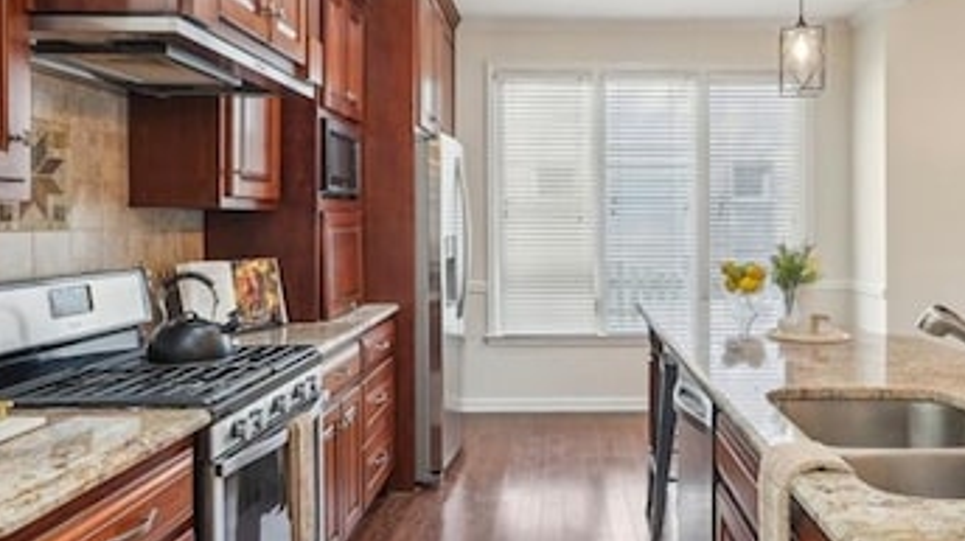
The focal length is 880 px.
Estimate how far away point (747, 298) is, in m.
3.595
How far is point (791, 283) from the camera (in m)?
3.570
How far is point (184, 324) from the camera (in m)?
2.439
